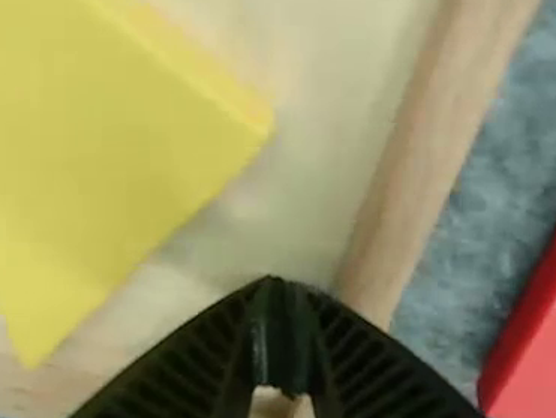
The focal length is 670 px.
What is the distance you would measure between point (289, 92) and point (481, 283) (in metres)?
0.05

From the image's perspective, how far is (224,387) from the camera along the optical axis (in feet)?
0.32

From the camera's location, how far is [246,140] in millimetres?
99

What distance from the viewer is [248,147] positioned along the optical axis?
0.329ft

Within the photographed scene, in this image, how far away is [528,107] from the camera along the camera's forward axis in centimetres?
9.2

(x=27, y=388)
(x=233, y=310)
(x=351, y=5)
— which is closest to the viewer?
(x=351, y=5)

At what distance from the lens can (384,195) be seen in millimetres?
105

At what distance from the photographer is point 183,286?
12.7cm

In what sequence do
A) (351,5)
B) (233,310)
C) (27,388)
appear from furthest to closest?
(27,388)
(233,310)
(351,5)

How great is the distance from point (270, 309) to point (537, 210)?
0.05 meters

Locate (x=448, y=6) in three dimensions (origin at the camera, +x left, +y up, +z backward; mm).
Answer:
(-23, 27, -87)

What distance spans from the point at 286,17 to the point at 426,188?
0.109 ft

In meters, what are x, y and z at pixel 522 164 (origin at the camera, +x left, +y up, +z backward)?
(-0.037, 0.007, -0.099)

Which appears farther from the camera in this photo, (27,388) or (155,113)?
(27,388)

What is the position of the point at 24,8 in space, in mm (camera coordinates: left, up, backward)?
(33, 26, -91)

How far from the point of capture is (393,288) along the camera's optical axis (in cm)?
11.5

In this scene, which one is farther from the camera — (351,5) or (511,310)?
(511,310)

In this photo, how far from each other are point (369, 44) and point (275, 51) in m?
0.01

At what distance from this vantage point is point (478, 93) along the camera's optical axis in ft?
0.30

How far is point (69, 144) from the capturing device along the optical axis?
0.343 ft

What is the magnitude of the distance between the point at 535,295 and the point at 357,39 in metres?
0.06

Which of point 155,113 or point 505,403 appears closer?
point 155,113
